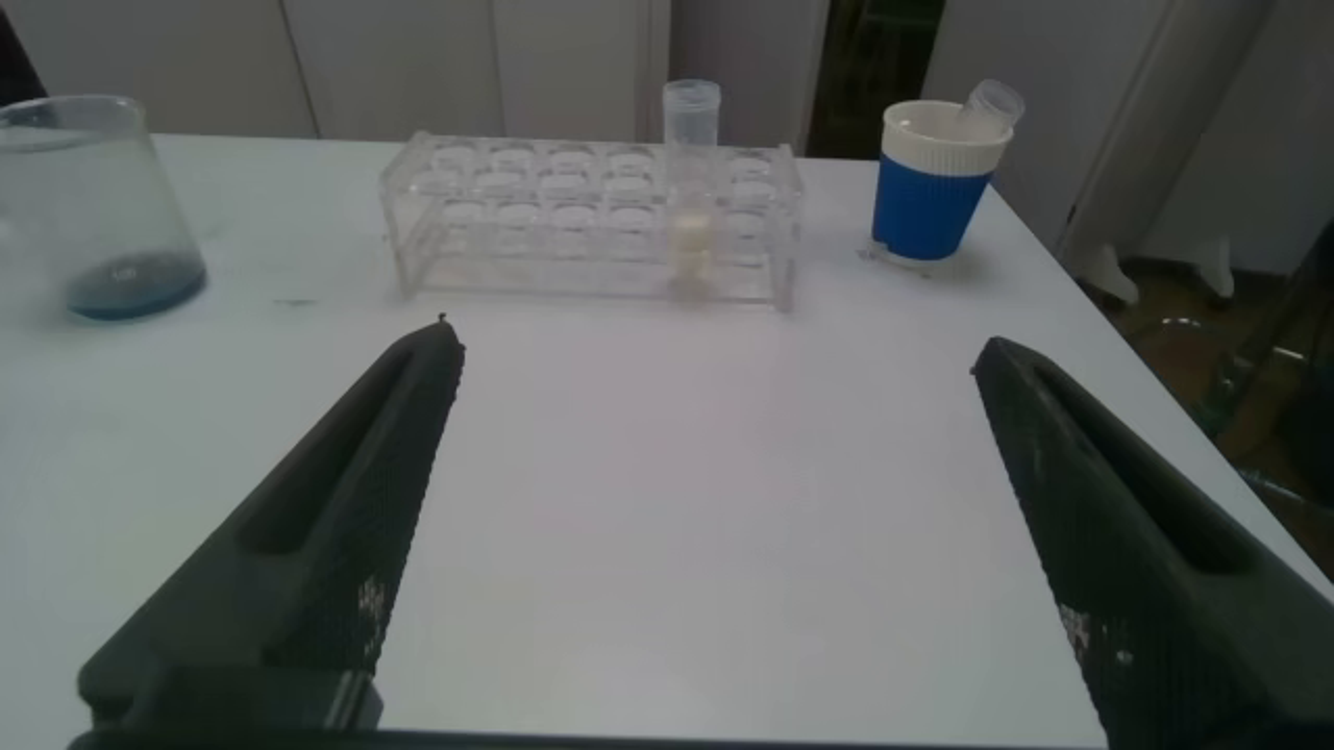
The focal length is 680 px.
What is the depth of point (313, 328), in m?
0.388
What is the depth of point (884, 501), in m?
0.301
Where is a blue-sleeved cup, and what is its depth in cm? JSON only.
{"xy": [939, 155], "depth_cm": 40.1}
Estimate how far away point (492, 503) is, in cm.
29.4
